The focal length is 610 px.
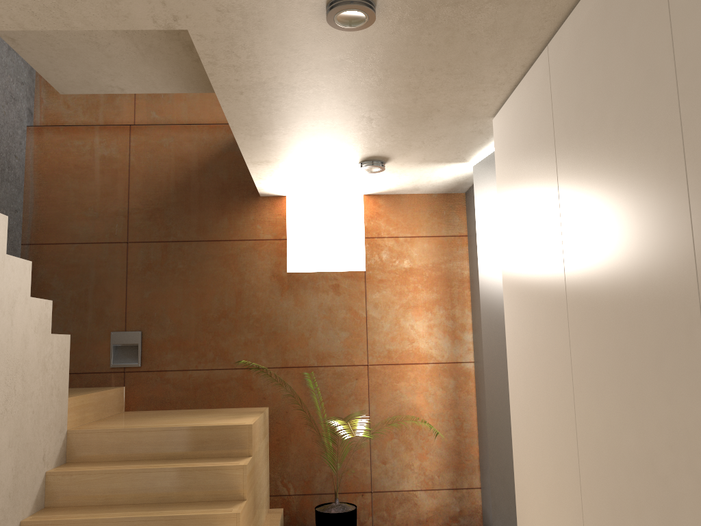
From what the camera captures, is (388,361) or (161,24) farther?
(388,361)

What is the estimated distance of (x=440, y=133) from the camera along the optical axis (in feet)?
11.2

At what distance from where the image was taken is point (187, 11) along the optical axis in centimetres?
211

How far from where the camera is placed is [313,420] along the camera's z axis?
14.7 feet

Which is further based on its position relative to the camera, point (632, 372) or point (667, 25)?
point (632, 372)

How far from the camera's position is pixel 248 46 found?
2374 millimetres

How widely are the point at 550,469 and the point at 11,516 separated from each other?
2.45 m

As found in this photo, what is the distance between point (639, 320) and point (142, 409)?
146 inches

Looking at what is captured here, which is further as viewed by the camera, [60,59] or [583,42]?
[60,59]

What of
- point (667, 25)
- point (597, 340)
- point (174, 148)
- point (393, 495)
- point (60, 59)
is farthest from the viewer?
point (174, 148)

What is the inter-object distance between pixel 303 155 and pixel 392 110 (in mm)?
855

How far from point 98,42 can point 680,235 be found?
265cm

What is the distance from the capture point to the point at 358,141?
3.51m

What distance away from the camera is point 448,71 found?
8.65 feet

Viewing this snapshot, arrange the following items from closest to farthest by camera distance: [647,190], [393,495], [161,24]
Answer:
[647,190] → [161,24] → [393,495]

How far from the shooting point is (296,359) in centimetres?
455

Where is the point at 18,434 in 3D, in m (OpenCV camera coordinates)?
(-1.60, 0.82, 2.92)

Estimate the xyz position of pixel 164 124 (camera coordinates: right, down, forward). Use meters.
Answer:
(-1.46, -1.09, 4.76)

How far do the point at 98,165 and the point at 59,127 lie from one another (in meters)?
0.44

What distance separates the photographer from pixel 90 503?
318cm

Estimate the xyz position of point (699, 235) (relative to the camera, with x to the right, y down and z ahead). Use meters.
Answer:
(0.83, -0.06, 1.45)

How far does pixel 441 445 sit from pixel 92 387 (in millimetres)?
2590

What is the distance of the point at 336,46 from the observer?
7.83ft
